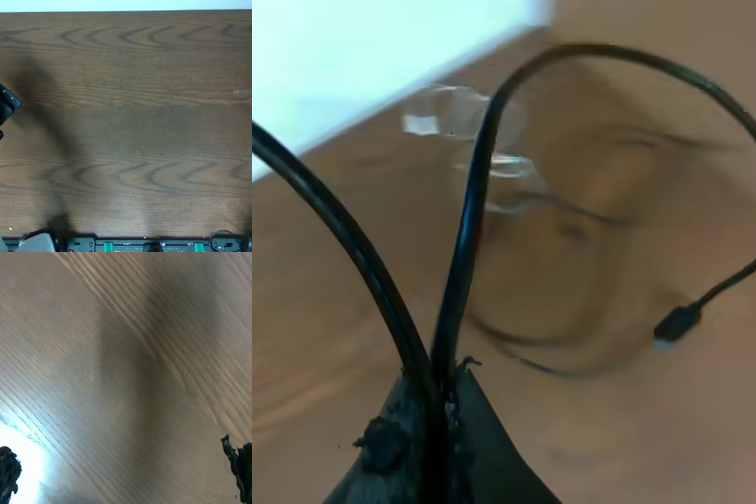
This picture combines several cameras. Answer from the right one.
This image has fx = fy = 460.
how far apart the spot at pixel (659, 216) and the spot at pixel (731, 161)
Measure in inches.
~4.6 in
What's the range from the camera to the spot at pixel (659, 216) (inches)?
About 24.5 in.
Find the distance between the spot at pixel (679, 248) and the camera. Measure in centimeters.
Looks like 60.2 cm.
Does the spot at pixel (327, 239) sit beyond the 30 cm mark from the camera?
yes
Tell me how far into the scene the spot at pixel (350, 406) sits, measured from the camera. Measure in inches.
Its depth is about 19.8 in.
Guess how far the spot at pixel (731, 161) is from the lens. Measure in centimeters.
The spot at pixel (731, 161) sits about 64.1 cm away.
